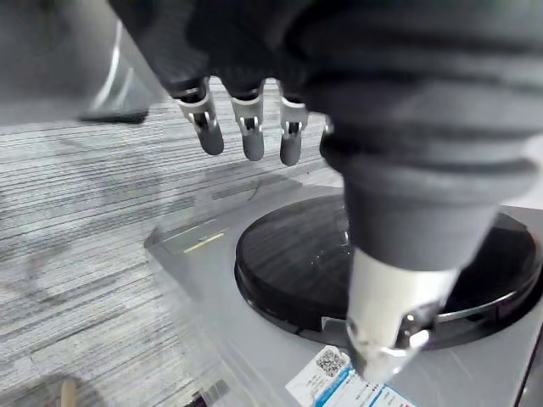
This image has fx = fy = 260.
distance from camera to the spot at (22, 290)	0.495 metres
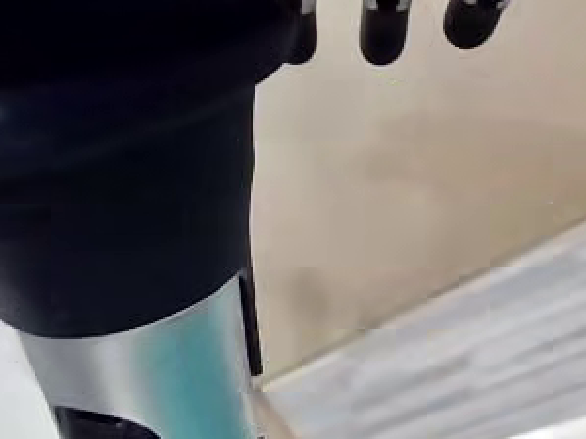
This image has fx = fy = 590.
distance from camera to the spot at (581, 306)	0.189 metres
